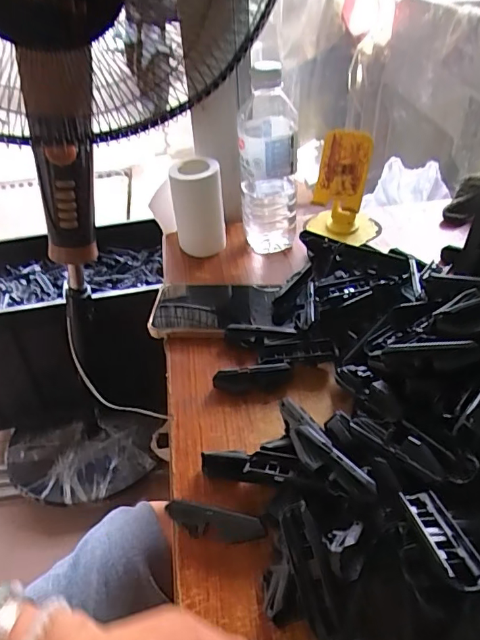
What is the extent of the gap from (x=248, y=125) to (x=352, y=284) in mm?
224

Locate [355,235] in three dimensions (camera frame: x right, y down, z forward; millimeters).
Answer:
(154, -113, 650)

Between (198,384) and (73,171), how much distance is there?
35.6 centimetres

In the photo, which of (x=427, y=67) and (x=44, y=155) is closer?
(x=44, y=155)

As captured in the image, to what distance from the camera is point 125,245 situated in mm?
1331

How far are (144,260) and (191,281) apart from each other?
78.2 cm

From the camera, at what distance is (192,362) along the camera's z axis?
48.4 cm

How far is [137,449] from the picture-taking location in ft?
3.493

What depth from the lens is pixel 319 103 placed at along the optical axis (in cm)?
69.1

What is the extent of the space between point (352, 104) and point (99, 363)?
5.391 feet

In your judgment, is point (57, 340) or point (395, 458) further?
point (57, 340)

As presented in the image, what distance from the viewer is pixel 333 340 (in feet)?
1.537

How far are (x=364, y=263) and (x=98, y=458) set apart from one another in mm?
769

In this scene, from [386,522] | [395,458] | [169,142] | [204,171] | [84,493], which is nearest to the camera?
[386,522]

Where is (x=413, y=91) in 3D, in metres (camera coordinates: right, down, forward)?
(0.241, -0.319, 0.676)

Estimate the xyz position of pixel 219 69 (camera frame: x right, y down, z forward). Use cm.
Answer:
(-2.0, -25.4, 49.2)

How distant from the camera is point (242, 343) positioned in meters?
0.480

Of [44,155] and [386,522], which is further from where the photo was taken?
[44,155]

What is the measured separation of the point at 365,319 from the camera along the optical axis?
1.544ft

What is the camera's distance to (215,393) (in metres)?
0.446

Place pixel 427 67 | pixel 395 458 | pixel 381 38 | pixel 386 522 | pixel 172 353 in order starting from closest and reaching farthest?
pixel 386 522
pixel 395 458
pixel 172 353
pixel 427 67
pixel 381 38

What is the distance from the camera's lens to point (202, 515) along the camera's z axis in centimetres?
34.4

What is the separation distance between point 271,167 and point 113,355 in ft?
1.939
